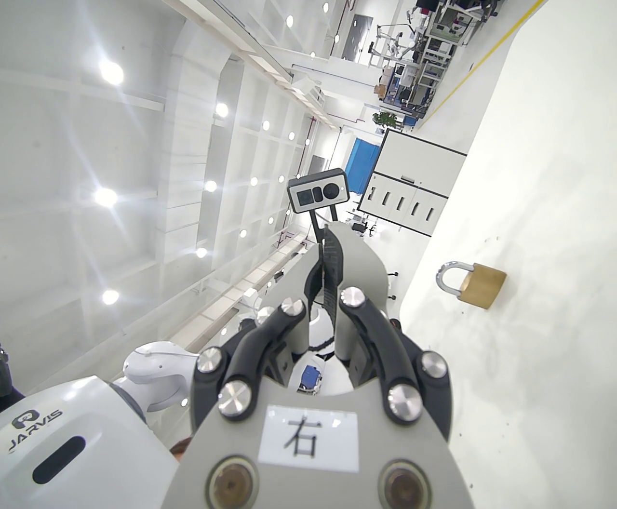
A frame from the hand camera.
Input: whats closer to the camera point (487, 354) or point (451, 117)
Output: point (487, 354)
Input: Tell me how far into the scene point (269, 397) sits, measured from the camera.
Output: 0.2 feet
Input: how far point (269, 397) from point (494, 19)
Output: 15.6 feet
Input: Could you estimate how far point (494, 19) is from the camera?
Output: 9.0 feet
